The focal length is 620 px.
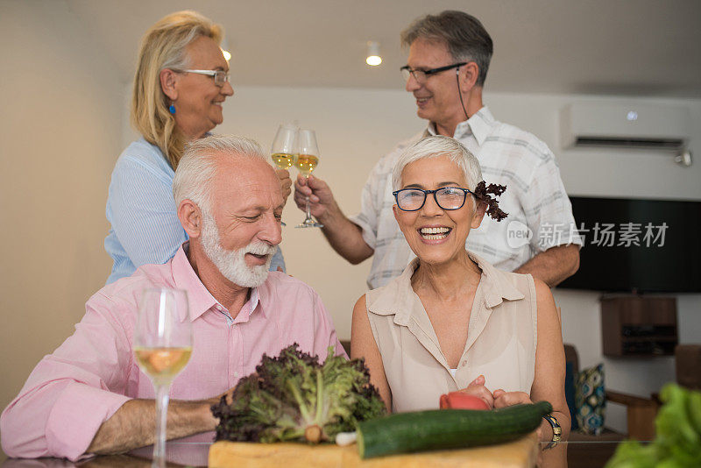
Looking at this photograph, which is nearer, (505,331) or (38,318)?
(505,331)

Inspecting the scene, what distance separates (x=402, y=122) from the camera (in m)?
5.79

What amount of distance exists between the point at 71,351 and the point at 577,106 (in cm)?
526

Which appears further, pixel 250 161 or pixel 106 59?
pixel 106 59

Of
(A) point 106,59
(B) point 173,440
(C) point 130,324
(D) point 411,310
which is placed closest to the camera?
(B) point 173,440

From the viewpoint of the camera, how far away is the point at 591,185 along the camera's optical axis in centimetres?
596

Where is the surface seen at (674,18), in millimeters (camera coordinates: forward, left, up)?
(4480, -2343, 1557)

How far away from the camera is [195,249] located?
1863mm

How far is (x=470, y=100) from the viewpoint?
2.89 m

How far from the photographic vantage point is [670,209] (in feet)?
18.9

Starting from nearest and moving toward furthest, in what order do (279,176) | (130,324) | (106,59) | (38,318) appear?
(130,324), (279,176), (38,318), (106,59)

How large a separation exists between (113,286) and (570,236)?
1774 millimetres

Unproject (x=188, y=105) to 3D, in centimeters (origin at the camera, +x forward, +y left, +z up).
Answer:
(246, 64, 51)

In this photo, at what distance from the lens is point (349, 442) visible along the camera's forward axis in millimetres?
992

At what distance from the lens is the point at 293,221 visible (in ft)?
18.0

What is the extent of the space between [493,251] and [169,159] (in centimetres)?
136

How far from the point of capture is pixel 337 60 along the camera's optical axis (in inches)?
203

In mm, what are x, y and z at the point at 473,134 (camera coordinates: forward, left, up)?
(2775, -552, 446)

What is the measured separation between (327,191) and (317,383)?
1.66 meters

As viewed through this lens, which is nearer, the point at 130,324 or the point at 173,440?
the point at 173,440

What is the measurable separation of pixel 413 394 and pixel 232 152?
2.87ft

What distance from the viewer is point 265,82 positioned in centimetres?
562

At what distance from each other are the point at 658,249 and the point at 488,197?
182 inches
